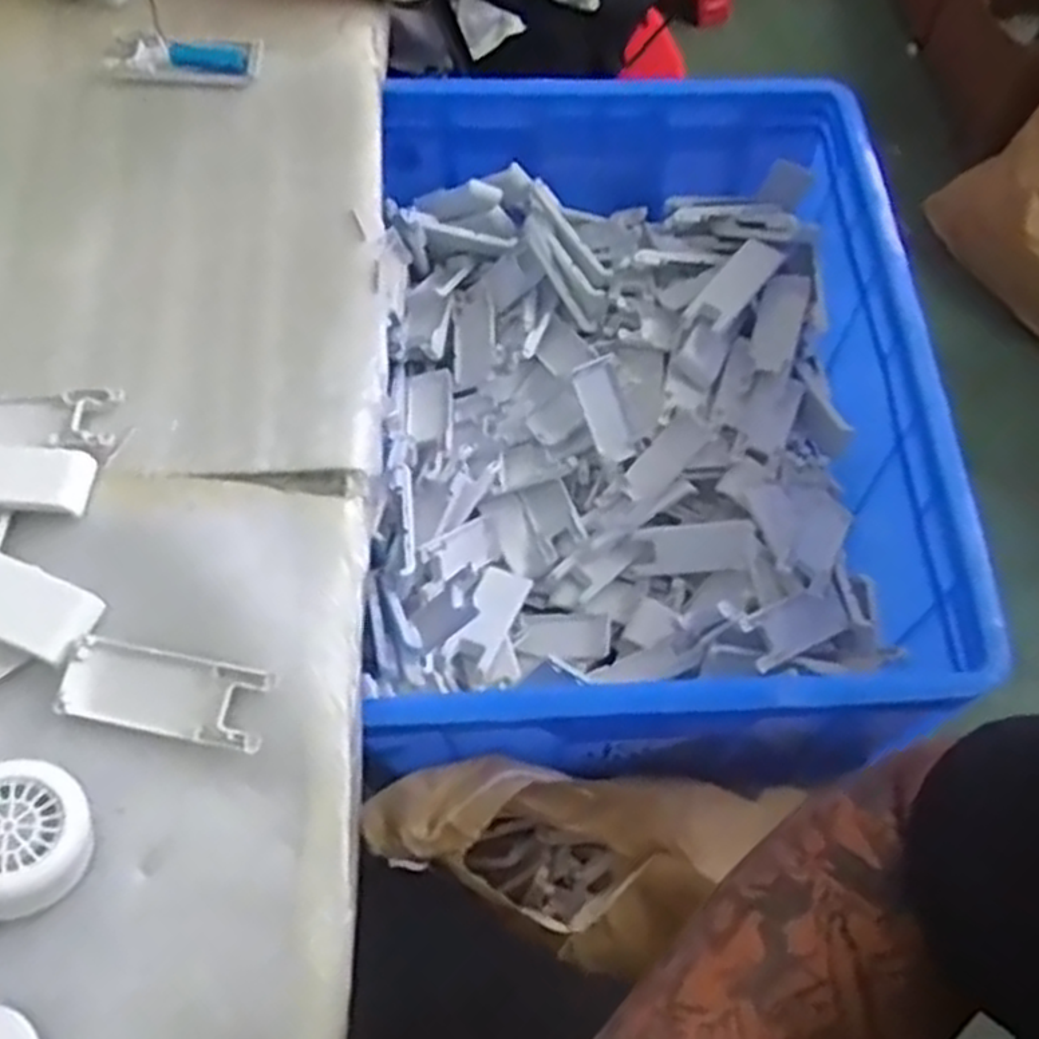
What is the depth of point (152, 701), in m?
0.45
